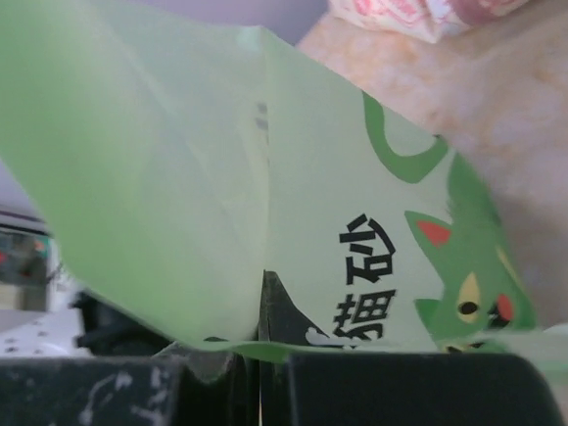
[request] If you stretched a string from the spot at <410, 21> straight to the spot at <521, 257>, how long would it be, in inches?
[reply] 7.9
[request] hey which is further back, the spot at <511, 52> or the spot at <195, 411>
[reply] spot at <511, 52>
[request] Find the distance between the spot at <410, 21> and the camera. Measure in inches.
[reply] 13.5
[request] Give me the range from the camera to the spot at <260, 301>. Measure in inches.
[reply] 4.3
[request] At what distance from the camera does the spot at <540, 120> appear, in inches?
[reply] 12.0
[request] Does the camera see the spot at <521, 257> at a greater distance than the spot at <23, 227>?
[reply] no
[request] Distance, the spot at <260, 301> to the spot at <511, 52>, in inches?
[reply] 12.6
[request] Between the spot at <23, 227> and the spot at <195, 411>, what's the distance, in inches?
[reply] 31.5
